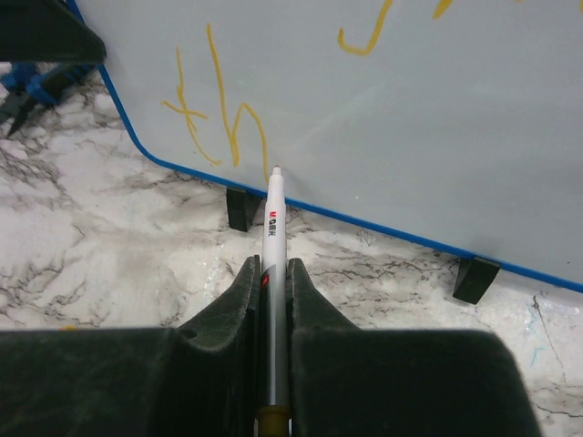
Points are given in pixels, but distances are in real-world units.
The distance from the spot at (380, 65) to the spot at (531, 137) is 0.063 metres.
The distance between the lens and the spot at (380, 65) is 0.136 metres.
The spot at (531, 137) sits 0.132 metres from the camera.
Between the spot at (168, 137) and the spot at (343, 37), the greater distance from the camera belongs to the spot at (168, 137).
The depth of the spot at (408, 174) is 0.167 metres.
